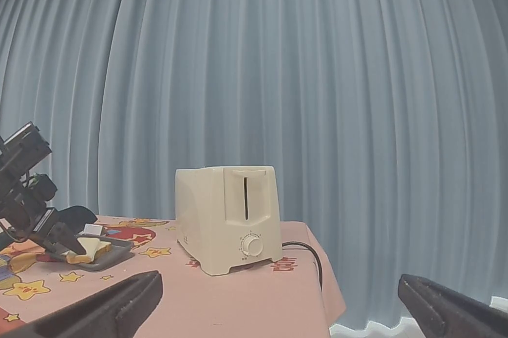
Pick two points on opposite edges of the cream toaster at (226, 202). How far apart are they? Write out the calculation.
True size ≈ 15.2 cm
Edges: (224, 166), (231, 267)
Size in the image = √((231 − 224)² + (267 − 166)²) = 101 px
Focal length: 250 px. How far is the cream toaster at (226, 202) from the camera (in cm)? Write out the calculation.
Distance from the camera = focal length × true size ÷ size in the image = 250 × 15.2 ÷ 101 = 37.6 cm
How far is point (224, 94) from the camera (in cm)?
128.1
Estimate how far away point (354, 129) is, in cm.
124.5
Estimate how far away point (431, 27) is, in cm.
125.7
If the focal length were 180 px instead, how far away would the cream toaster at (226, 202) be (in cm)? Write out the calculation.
Distance from the camera = focal length × true size ÷ size in the image = 180 × 15.2 ÷ 101 = 27.1 cm
